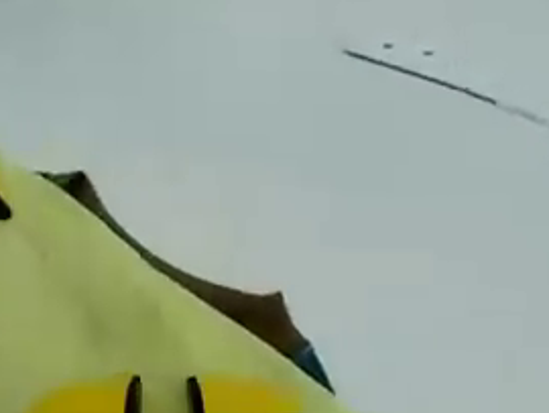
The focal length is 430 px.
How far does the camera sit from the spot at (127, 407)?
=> 8.9 cm
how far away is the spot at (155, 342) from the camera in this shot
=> 13.5 cm
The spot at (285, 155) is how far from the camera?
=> 22.2 cm
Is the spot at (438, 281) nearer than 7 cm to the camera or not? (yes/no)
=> no
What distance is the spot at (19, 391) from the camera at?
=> 11.7 cm
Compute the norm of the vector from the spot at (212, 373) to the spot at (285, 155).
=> 12.6 cm
